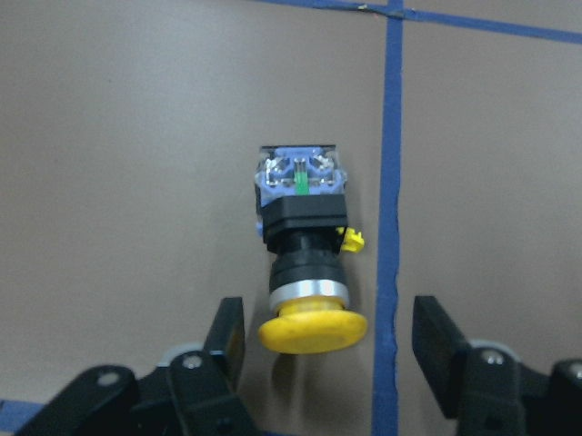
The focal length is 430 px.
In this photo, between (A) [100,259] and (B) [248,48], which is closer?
(A) [100,259]

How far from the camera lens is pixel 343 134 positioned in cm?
22.1

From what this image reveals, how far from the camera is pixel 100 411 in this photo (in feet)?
0.31

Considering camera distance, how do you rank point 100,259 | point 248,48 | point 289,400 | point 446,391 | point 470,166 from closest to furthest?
point 446,391 < point 289,400 < point 100,259 < point 470,166 < point 248,48

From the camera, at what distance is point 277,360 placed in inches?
6.69

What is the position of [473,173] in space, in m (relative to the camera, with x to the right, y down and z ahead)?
(0.088, -0.022, 0.215)

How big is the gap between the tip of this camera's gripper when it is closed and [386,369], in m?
0.04

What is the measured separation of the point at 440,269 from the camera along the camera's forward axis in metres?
0.19

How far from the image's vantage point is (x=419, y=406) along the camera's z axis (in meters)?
0.16

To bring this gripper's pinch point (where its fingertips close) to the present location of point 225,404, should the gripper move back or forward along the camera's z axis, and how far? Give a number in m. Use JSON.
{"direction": "back", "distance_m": 0.075}

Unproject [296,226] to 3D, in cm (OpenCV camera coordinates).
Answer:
(0.0, 0.4, 16.3)

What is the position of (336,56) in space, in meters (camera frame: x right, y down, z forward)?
(0.022, -0.093, 0.247)

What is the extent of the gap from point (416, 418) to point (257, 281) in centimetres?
8.3

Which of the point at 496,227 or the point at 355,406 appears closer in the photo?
the point at 355,406

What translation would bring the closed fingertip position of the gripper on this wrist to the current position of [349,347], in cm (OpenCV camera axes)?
(1.0, 1.5, 1.4)

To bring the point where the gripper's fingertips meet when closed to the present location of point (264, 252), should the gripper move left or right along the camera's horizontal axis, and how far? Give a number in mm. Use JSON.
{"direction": "left", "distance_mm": 27}

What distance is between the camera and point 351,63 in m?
0.24

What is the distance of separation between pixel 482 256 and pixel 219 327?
0.13 meters

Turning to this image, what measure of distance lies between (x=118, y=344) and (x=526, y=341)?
16.7cm

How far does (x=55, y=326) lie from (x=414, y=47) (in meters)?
0.24

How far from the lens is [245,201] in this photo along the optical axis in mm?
201

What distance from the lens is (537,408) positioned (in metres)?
0.10

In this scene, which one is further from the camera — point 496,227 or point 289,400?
point 496,227

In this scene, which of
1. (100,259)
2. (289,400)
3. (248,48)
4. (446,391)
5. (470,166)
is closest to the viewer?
(446,391)

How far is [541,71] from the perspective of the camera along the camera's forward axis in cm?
25.1

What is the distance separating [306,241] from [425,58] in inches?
5.99

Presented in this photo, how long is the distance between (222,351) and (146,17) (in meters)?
0.22
